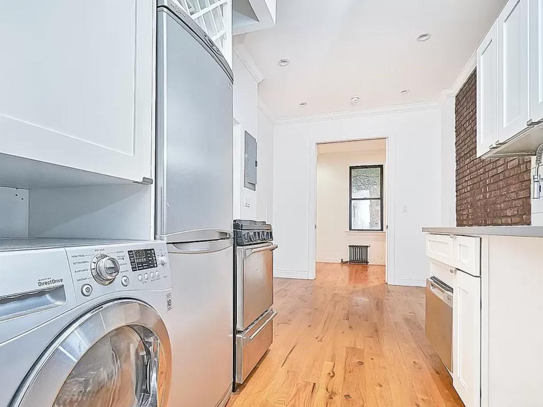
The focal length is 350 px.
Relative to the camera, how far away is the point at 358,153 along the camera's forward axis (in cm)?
806

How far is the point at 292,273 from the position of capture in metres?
5.58

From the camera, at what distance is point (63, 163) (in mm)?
789

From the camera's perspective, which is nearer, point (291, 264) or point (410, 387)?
point (410, 387)

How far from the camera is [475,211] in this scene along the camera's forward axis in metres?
3.82

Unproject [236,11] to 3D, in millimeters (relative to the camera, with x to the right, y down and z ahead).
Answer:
(-266, -1439, 2600)

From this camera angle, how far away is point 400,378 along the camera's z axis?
6.68 feet

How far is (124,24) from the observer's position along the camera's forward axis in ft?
3.32

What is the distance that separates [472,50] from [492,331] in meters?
3.09

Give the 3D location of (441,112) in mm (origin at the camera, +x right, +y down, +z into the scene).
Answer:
(2338, -1251, 4921)

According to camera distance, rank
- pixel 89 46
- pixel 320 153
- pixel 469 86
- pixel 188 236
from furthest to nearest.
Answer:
1. pixel 320 153
2. pixel 469 86
3. pixel 188 236
4. pixel 89 46

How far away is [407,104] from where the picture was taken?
505 cm

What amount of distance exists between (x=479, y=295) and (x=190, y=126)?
1.36 m

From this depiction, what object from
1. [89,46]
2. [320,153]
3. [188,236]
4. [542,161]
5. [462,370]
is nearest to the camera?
[89,46]

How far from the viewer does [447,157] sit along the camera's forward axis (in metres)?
4.70

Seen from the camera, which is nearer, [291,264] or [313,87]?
[313,87]

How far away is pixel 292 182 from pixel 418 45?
2.73m

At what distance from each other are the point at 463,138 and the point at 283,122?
2.60 m

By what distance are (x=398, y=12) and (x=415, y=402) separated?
9.21 ft

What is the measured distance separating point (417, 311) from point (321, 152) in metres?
5.07

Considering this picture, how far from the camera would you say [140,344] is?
0.95 metres

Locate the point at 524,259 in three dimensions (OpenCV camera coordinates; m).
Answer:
(0.94, 0.21, 1.35)

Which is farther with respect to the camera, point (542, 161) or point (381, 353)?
point (381, 353)
